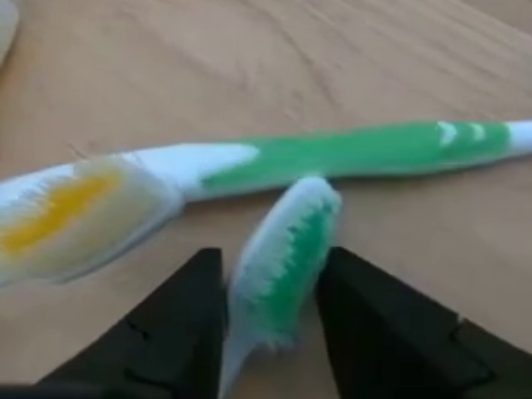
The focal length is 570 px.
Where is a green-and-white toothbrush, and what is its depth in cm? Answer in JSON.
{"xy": [282, 261], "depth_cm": 10.0}
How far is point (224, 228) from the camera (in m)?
0.115
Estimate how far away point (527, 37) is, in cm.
11.9
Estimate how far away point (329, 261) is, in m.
0.101
